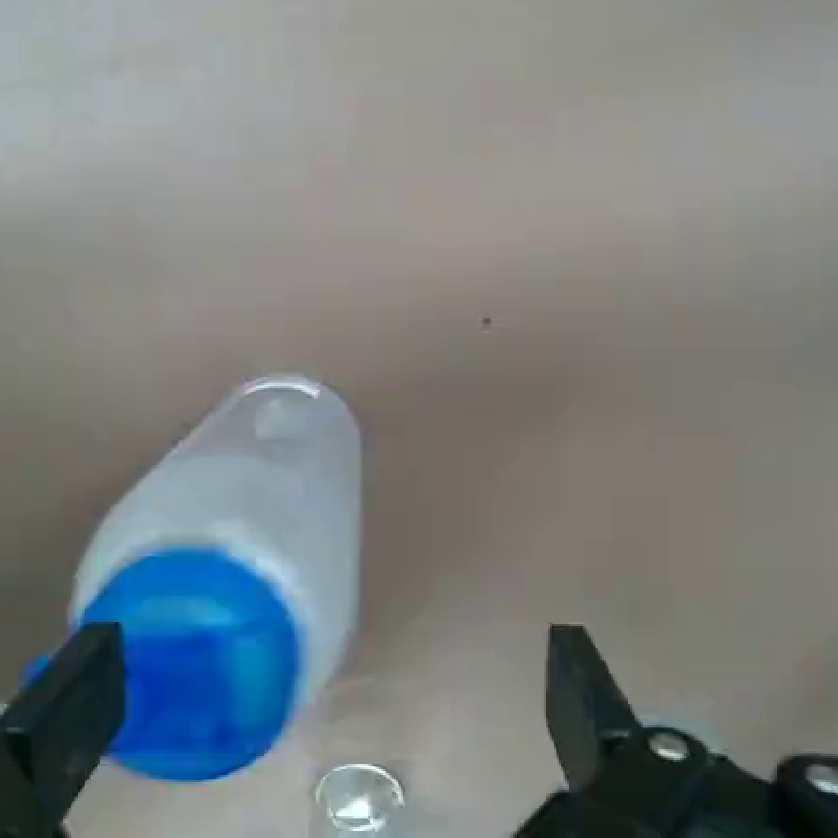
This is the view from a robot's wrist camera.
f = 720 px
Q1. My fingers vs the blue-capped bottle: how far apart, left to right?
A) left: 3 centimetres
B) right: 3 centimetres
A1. A)

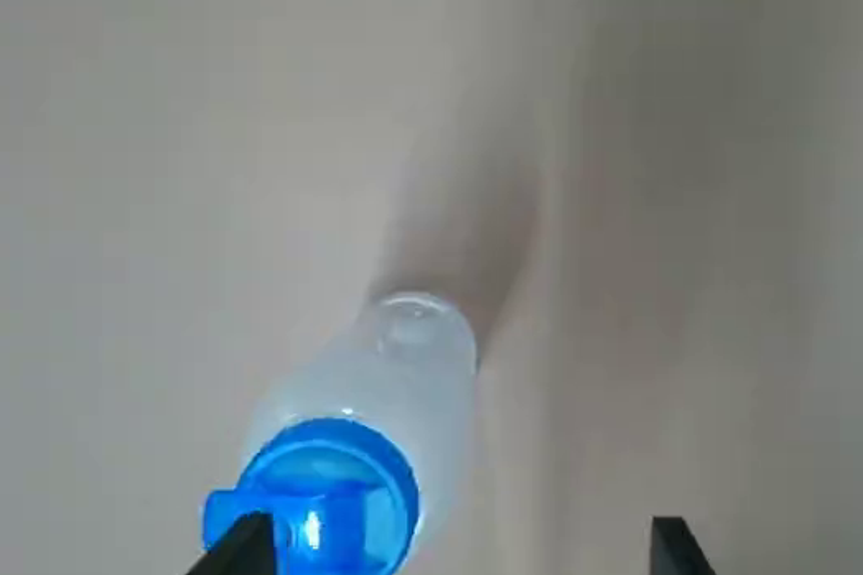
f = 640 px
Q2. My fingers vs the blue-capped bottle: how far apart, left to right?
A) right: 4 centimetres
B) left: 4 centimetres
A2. B)

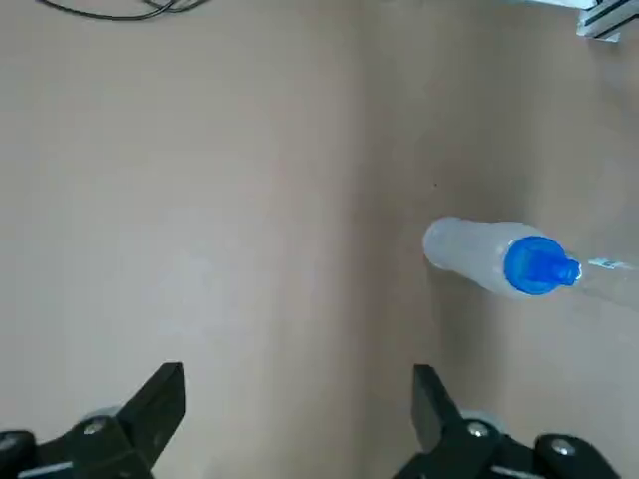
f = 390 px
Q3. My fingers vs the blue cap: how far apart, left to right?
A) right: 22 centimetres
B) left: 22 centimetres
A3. A)

